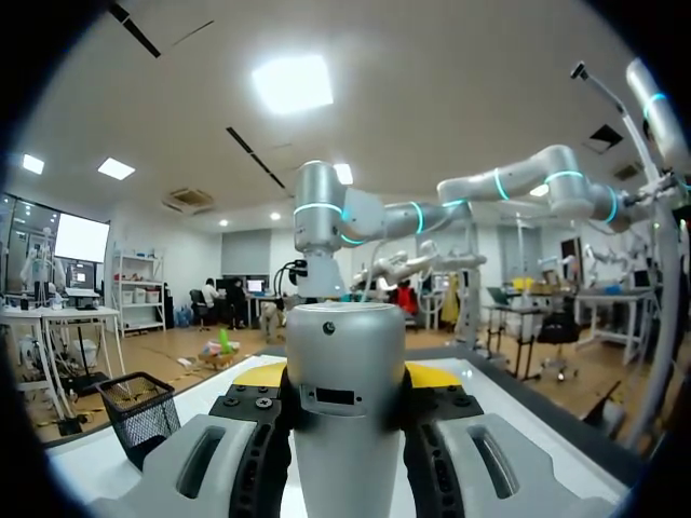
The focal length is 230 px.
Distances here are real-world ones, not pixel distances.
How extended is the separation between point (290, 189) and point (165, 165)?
7.172 feet

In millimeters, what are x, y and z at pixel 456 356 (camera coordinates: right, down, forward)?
(300, 257, 569)

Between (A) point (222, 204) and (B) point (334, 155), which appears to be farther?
(A) point (222, 204)

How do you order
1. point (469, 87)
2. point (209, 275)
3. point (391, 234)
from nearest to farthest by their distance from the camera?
point (391, 234) → point (469, 87) → point (209, 275)

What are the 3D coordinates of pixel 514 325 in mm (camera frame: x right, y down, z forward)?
(2765, 992, 3058)

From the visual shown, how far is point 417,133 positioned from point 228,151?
7.638ft

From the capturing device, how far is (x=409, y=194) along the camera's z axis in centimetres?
399.1

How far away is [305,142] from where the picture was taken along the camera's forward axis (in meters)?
2.428

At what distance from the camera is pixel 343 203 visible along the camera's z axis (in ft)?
1.577

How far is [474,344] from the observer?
1.940 m

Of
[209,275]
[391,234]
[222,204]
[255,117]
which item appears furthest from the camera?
[209,275]

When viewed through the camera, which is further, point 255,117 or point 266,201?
point 266,201

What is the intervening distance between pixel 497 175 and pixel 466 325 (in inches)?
73.35

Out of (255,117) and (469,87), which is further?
(255,117)

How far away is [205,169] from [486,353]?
13.564 feet

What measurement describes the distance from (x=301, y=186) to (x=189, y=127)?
249.3cm

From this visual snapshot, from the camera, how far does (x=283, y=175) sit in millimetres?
3186

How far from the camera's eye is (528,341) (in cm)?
154.3

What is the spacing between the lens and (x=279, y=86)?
1.397 meters

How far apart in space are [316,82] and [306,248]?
178.6 cm

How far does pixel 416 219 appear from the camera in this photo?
1.980 ft

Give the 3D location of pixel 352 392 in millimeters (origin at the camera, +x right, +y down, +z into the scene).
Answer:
(1, 44, 72)

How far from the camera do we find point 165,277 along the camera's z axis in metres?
3.846
